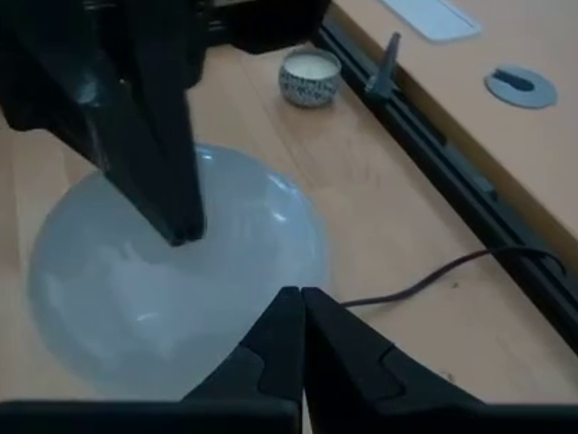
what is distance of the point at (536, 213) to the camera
Around 39.6 centimetres.
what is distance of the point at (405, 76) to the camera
Around 51.4 centimetres.
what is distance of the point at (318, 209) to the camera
Around 37.6 centimetres.
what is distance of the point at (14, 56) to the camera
Around 12.4 centimetres.
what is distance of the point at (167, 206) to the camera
Around 12.5 centimetres.
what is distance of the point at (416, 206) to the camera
Around 38.6 centimetres.
